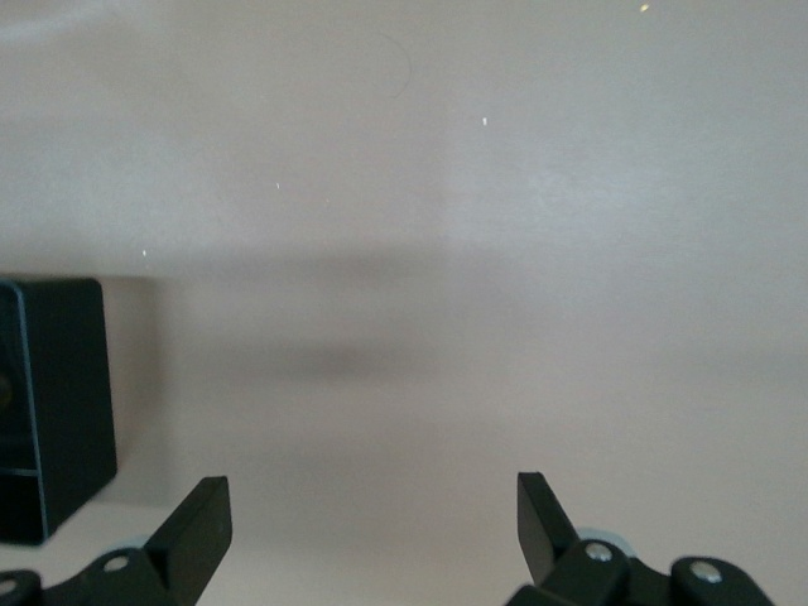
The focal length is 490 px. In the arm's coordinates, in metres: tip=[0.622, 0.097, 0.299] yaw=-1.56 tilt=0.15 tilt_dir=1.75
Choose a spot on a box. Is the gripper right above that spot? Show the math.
Box: pixel (49, 403)
Spot straight below the gripper: (439, 324)
Gap right in the picture ≈ -0.333 m
Gap up in the picture ≈ -0.059 m
Picture right, in the arm's axes = (cos(yaw), sin(yaw)) = (cos(-1.56), sin(-1.56)) = (0.011, -1.000)
Picture up, in the arm's axes = (-sin(yaw), cos(yaw)) = (1.000, 0.011)
Move = gap right × picture right + gap up × picture up = -0.333 × (0.011, -1.000) + (-0.059) × (1.000, 0.011) = (-0.063, 0.332) m
Goal = tip + move = (0.622, 0.097) + (-0.063, 0.332) = (0.559, 0.429) m
Length of the move = √((-0.063)² + 0.332²) = 0.338 m
Lined up (within 0.02 m)? 0.338 ≥ 0.02, so no
